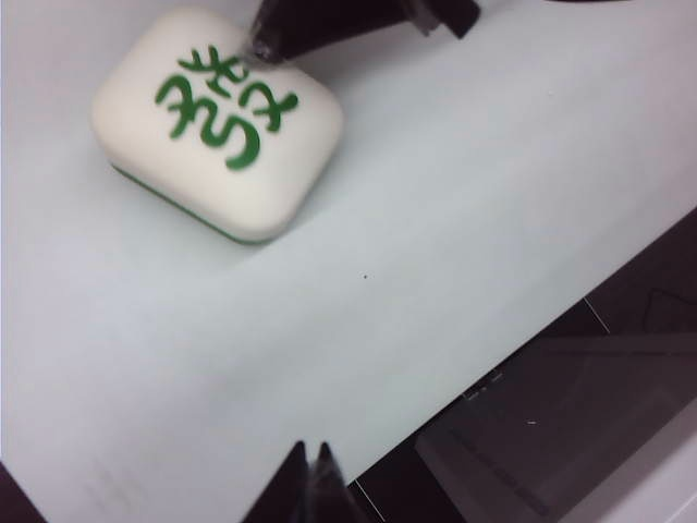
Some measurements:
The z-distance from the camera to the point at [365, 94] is 295 mm.
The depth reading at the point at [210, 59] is 228 mm.
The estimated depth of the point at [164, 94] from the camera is 221 mm.
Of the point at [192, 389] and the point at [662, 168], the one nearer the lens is the point at [192, 389].
